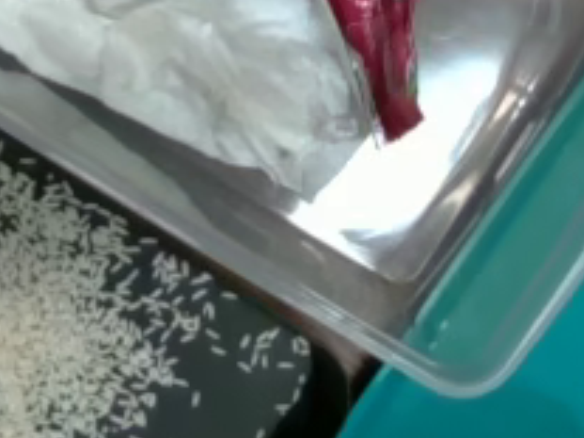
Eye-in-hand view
the depth at point <162, 221>? ~11.6 inches
the depth at point <128, 89>? ~13.6 inches
the depth at point <455, 250>? ~15.4 inches
the depth at point <29, 9>? ~13.0 inches
the depth at point <574, 94>? ~14.9 inches
the depth at point <331, 207>? ~15.2 inches
what is distance of point <365, 26> to the camera ~13.6 inches
